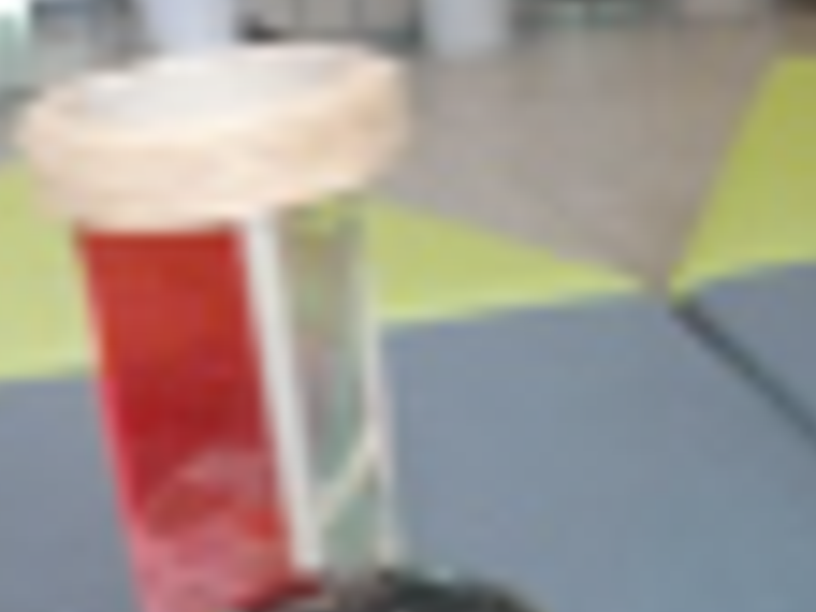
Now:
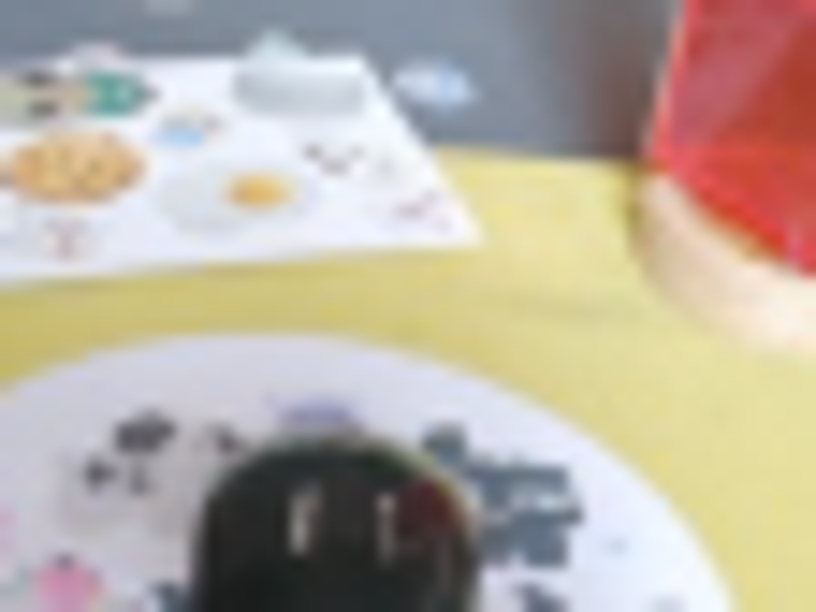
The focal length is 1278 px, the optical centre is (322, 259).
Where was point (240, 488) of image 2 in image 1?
out of view
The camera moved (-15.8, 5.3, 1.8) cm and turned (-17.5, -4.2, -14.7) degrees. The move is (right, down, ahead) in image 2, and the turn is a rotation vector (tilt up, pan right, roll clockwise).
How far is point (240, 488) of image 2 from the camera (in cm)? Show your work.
Same point in image 1: out of view, so can't triangulate
Depth ≈ 27.5 cm
